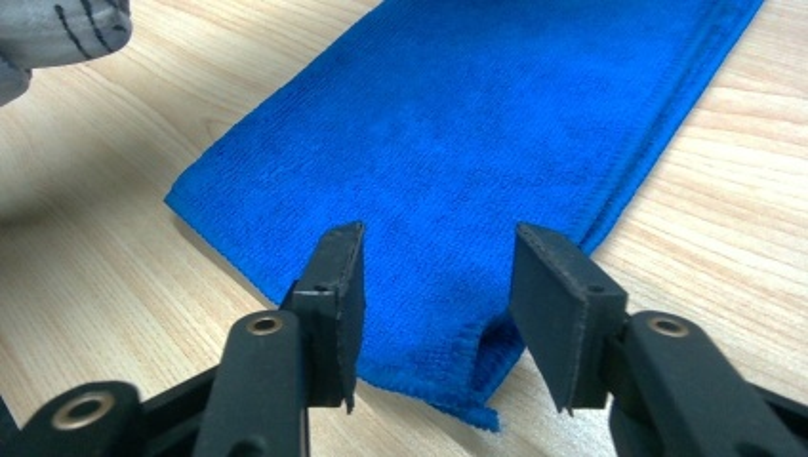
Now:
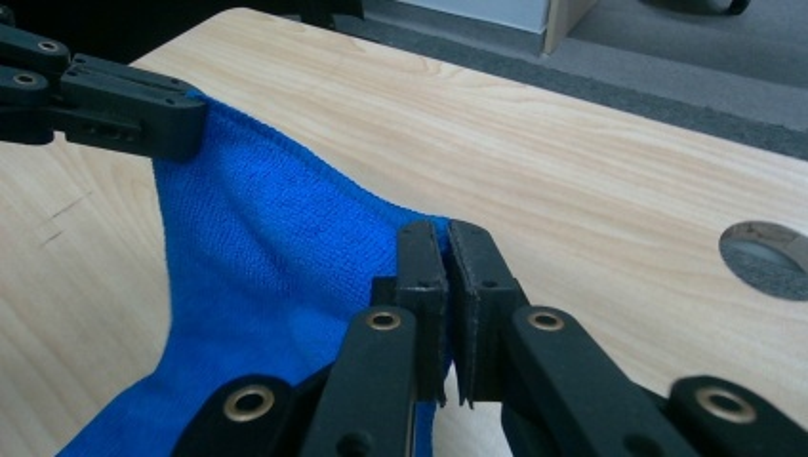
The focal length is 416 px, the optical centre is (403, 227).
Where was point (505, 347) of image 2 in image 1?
on the gripper
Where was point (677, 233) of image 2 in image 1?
out of view
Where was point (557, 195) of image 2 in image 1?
out of view
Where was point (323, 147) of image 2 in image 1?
out of view
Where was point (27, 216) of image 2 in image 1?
out of view
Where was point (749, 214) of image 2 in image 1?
out of view
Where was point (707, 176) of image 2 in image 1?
out of view
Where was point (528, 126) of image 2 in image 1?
out of view
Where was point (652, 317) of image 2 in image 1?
out of view
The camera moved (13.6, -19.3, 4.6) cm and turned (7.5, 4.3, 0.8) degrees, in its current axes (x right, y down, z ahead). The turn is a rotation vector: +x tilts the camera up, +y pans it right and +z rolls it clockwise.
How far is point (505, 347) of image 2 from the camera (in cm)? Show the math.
Same point in image 1: it moves with the camera, so can't triangulate
Depth by eye ≈ 7.1 cm
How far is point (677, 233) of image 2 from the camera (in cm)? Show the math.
Same point in image 1: out of view, so can't triangulate
Depth by eye ≈ 23.0 cm
